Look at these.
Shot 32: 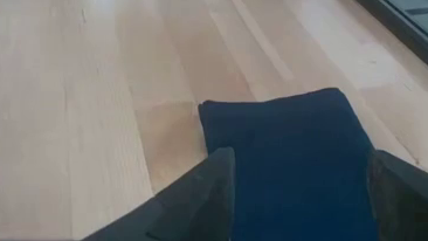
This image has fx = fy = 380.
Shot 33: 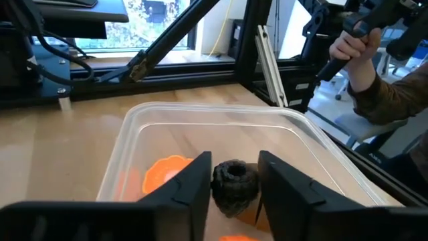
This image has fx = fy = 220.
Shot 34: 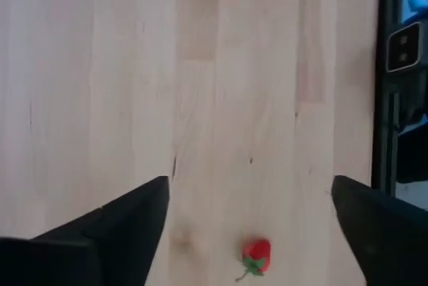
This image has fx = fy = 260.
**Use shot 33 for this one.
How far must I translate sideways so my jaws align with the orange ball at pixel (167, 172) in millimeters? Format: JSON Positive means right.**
{"right_mm": -51}

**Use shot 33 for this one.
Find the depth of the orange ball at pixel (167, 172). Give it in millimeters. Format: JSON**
{"value_mm": 184}

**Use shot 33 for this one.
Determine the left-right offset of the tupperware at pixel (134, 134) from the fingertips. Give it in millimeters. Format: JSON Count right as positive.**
{"right_mm": -72}

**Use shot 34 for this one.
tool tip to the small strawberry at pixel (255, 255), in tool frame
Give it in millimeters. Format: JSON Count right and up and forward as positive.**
{"right_mm": 28, "up_mm": -152, "forward_mm": 124}

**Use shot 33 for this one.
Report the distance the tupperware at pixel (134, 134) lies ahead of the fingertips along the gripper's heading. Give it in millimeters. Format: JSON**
{"value_mm": 53}

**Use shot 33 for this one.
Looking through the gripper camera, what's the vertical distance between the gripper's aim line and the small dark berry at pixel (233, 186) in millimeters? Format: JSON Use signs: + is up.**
{"up_mm": -3}

